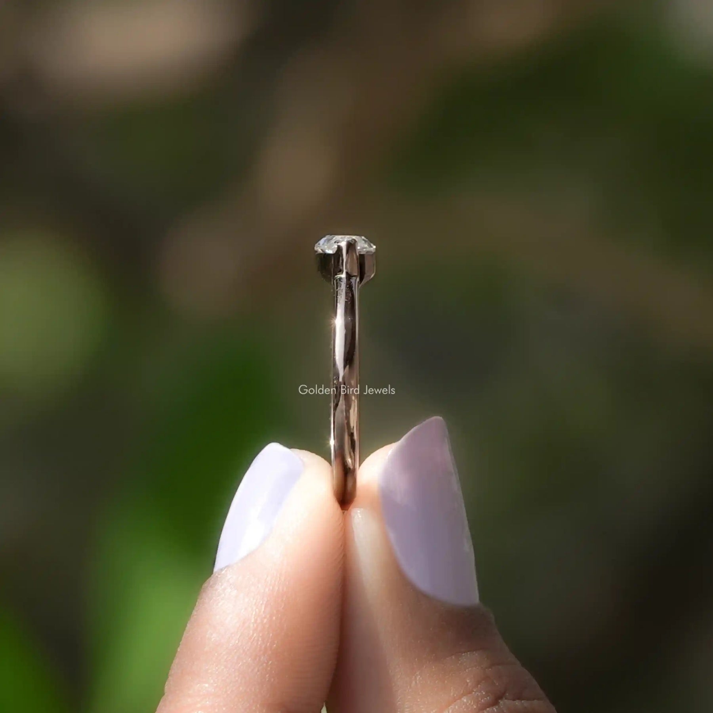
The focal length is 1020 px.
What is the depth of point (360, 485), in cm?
8.8
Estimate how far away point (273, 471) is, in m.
0.091
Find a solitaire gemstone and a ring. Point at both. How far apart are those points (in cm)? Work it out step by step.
Solitaire gemstone: at (336, 239), depth ≈ 8.6 cm
Ring: at (344, 351), depth ≈ 8.5 cm
Difference across the image ≈ 0.9 cm
Depth difference = 8.6 - 8.5 = 0.1 cm
Total distance = √(difference across the image² + depth difference²) = √(0.9² + 0.1²) = 0.9 cm
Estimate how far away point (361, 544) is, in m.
0.085
